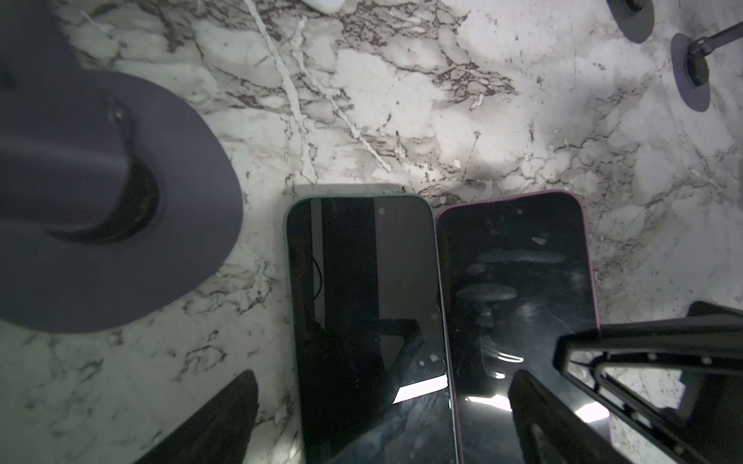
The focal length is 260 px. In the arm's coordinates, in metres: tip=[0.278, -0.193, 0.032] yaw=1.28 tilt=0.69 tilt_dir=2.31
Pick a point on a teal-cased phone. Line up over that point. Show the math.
Teal-cased phone: pixel (362, 301)
Spot straight below the gripper: (363, 370)
Offset right in the picture ≈ -0.001 m
Offset up in the picture ≈ 0.028 m
Picture right, in the arm's axes = (cos(yaw), sin(yaw)) = (cos(1.28), sin(1.28)) = (0.287, 0.958)
Picture up, in the arm's axes = (-sin(yaw), cos(yaw)) = (-0.958, 0.287)
Move = offset right * picture right + offset up * picture up = -0.001 * (0.287, 0.958) + 0.028 * (-0.958, 0.287) = (-0.027, 0.007) m
New position = tip + move = (0.278, -0.193) + (-0.027, 0.007) = (0.251, -0.186) m
Length of the move = sqrt((-0.027)^2 + 0.007^2) = 0.028 m
Lined up before moving (within 0.02 m)? 0.028 >= 0.02, so no
